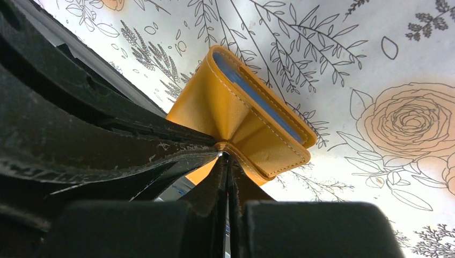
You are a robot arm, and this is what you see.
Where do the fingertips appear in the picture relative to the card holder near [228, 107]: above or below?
below
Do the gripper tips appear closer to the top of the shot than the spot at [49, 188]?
yes
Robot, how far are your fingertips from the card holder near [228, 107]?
4 cm
